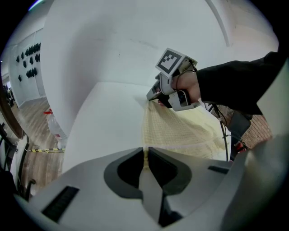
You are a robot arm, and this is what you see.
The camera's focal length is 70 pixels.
depth at pixel <90, 142>:
9.8 cm
pixel <83, 134> camera range:
10.3 cm
which farther pixel <116, 72> or pixel <114, 100>:
Pixel <116, 72>
